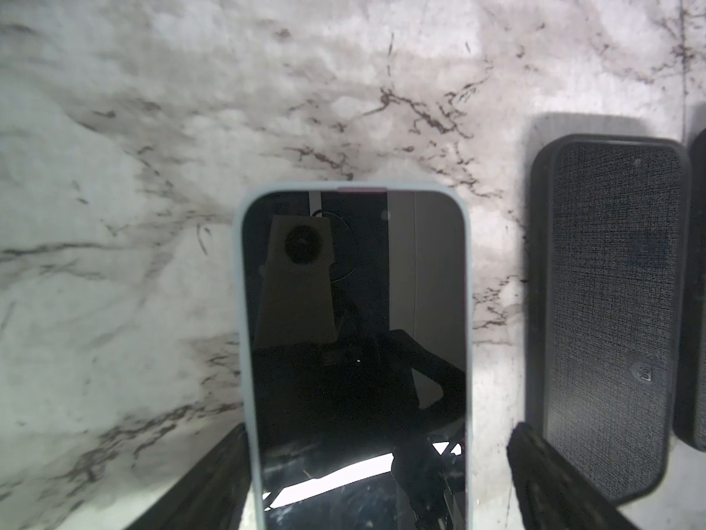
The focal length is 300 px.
Q: Tell me how far into the scene the phone located at x=354, y=282 sits, measured from the camera. Use centimetres.
A: 9.5 cm.
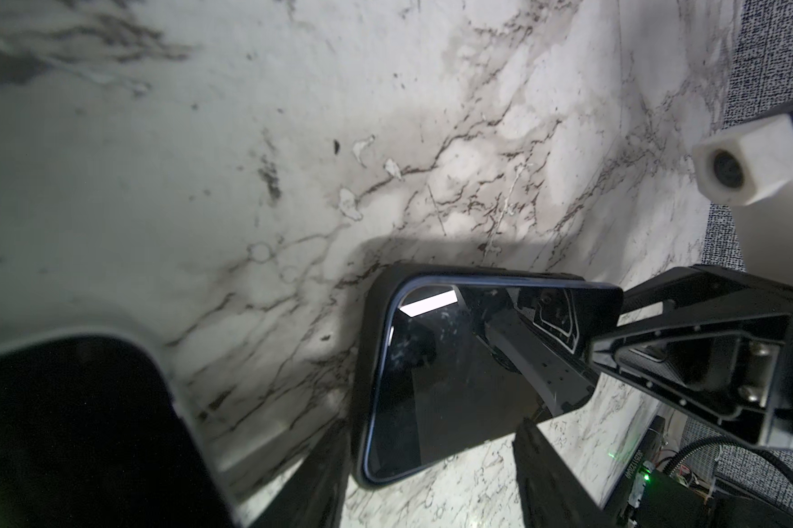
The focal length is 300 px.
Q: Tell me how far into the scene the phone located at x=474, y=339 sits, measured from the camera. Use centimetres.
A: 11.2 cm.
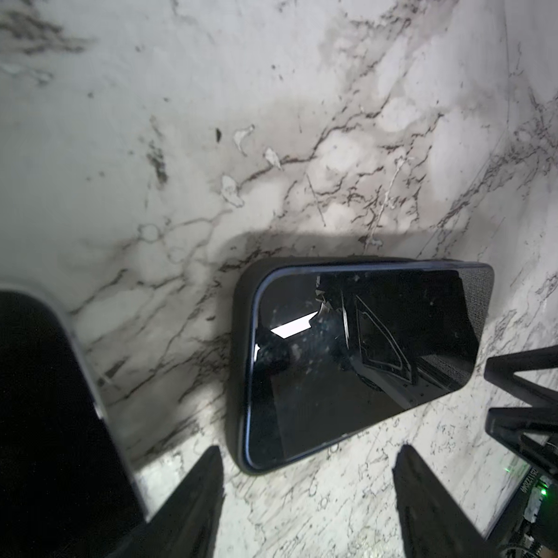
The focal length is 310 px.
Q: Tell me how far into the scene the phone located at x=355, y=335 sits, measured from the camera. Use centimetres.
A: 12.3 cm.
